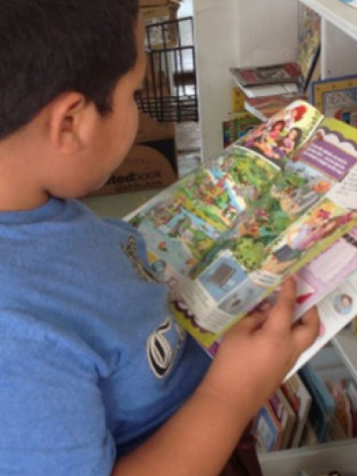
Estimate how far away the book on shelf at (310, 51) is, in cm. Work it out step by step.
Opposite edges: (306, 6), (304, 89)
True size: about 23.8 cm
Apparent size = sqrt((306 - 304)^2 + (89 - 6)^2) = 83 px
Focal length: about 810 px
Distance = focal length * true size / apparent size = 810 * 23.8 / 83 = 232.3 cm
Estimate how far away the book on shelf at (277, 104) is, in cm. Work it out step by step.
Opposite edges: (243, 104), (304, 99)
True size: about 16.7 cm
Apparent size = sqrt((304 - 243)^2 + (104 - 99)^2) = 61 px
Distance = focal length * true size / apparent size = 810 * 16.7 / 61 = 221.8 cm
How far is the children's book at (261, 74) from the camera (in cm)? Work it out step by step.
Opposite edges: (233, 77), (301, 72)
True size: about 20.5 cm
Apparent size = sqrt((301 - 233)^2 + (77 - 72)^2) = 68 px
Distance = focal length * true size / apparent size = 810 * 20.5 / 68 = 244.2 cm
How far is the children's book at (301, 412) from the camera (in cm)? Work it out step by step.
Opposite edges: (289, 378), (298, 445)
True size: about 16.5 cm
Apparent size = sqrt((298 - 289)^2 + (445 - 378)^2) = 68 px
Distance = focal length * true size / apparent size = 810 * 16.5 / 68 = 196.5 cm
